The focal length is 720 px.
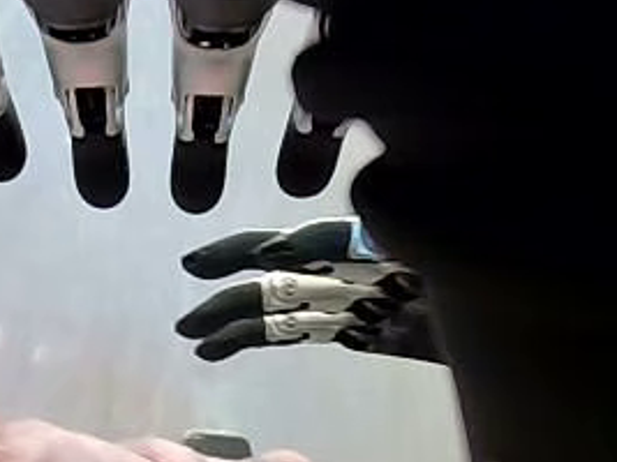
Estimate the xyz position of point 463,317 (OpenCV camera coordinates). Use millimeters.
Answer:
(14, 8, 70)

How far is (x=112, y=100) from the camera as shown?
6.32 inches

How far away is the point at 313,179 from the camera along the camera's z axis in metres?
0.18

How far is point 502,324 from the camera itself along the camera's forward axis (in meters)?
0.07

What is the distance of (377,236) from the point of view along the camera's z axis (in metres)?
0.07

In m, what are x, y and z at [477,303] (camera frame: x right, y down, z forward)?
(0.014, 0.007, 0.066)

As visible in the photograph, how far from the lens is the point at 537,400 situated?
69 mm

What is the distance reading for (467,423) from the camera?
0.08 metres

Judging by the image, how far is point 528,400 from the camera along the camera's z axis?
0.07 metres

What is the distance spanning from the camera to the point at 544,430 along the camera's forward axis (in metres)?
0.07

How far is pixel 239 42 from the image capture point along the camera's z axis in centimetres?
13.4
